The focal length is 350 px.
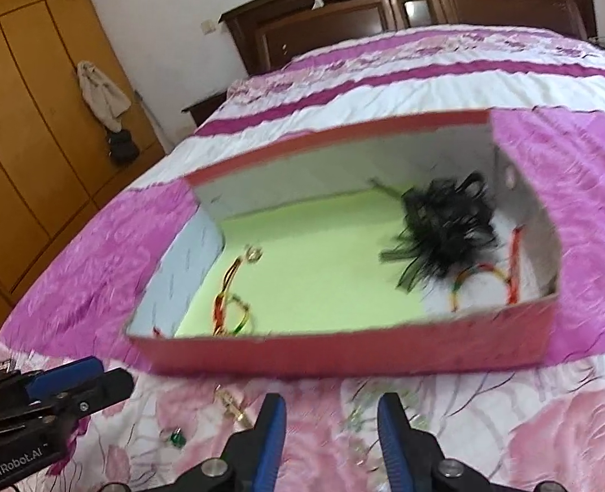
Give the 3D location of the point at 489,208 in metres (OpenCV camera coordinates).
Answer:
(0.117, -0.028, 0.198)

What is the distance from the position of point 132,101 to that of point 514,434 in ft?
8.748

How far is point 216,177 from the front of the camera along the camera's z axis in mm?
310

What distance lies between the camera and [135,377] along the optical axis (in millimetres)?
248

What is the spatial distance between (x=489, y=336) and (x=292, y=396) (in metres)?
0.116

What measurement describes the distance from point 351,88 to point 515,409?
0.811m

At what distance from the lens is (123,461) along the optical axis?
185 mm

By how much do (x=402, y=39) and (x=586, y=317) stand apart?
142.2 cm

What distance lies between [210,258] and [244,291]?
0.075 meters

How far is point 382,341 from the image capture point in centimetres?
15.1

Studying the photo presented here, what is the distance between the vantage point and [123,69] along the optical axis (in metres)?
2.050

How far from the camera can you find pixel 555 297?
0.118 meters

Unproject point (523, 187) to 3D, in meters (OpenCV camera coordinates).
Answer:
(0.143, -0.046, 0.194)

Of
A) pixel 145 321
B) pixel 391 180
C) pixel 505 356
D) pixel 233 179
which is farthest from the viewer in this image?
pixel 233 179

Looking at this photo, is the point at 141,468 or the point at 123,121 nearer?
the point at 141,468

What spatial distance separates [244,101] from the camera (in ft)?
3.991

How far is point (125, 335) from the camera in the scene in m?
0.222

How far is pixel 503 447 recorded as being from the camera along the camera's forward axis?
0.120 metres

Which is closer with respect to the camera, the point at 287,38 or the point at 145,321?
the point at 145,321

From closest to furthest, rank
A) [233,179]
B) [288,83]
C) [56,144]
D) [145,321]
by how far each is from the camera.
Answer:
1. [145,321]
2. [233,179]
3. [288,83]
4. [56,144]

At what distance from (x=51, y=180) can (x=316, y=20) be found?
5.462ft

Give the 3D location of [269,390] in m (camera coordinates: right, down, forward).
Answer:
(-0.021, 0.087, 0.197)

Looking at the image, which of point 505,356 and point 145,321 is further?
point 145,321
